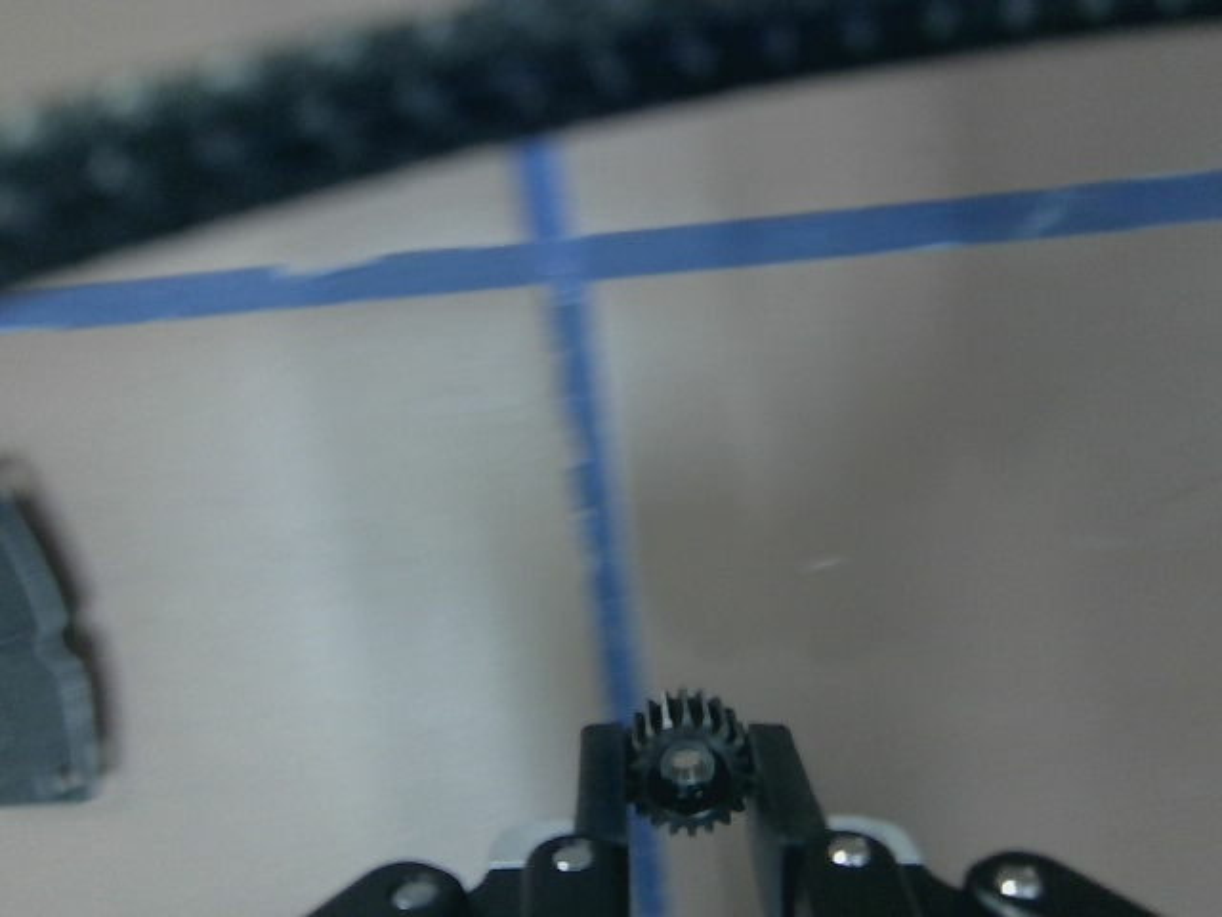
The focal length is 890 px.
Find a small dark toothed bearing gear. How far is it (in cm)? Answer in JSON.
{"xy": [690, 763], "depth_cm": 14.2}
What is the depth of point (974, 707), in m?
0.20
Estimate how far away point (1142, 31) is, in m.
0.17
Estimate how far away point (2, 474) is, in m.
0.20
